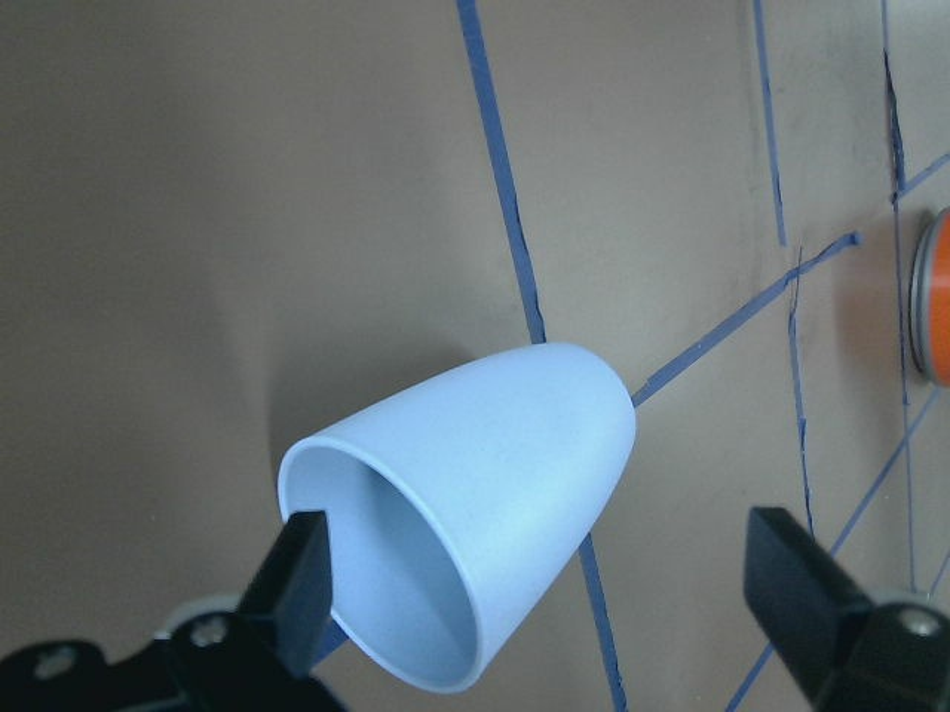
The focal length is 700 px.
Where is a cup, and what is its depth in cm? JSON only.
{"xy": [460, 490], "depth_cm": 16.9}
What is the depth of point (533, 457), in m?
0.190
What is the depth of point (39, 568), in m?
0.169
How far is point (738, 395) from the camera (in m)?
0.421
